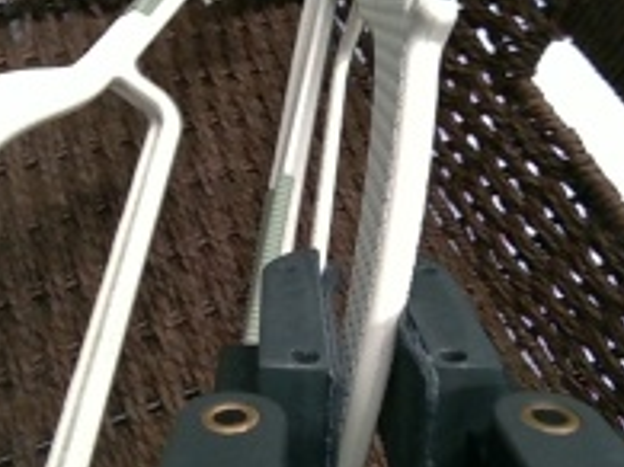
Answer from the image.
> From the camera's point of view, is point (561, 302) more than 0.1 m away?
Yes.
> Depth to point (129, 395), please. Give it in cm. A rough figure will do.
22 cm, roughly.
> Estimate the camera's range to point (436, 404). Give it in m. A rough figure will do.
I'd estimate 0.07 m.
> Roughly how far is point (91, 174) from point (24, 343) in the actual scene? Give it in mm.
Close to 70 mm.
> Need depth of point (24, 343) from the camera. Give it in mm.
215 mm, roughly.
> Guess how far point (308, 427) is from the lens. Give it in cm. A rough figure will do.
I'd estimate 8 cm.
